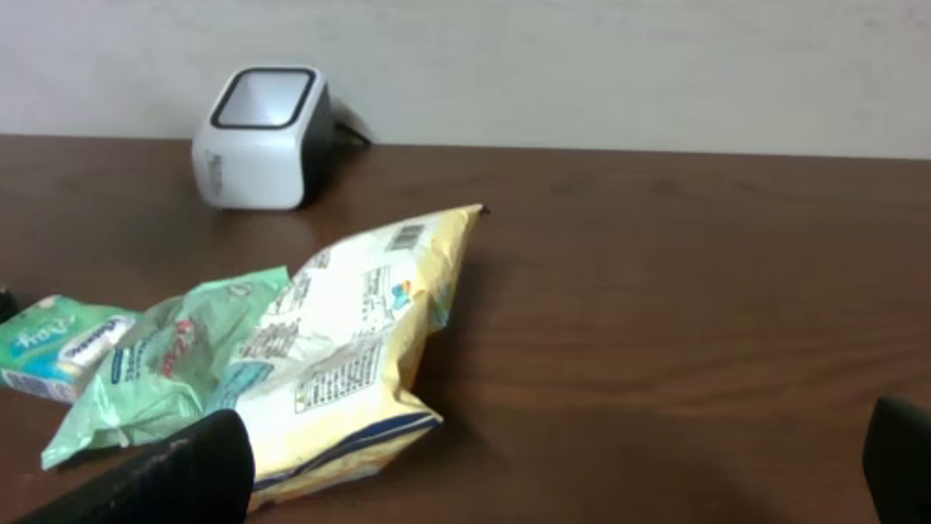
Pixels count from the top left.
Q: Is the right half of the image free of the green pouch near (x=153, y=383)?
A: yes
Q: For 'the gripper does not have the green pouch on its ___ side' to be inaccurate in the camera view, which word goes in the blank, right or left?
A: left
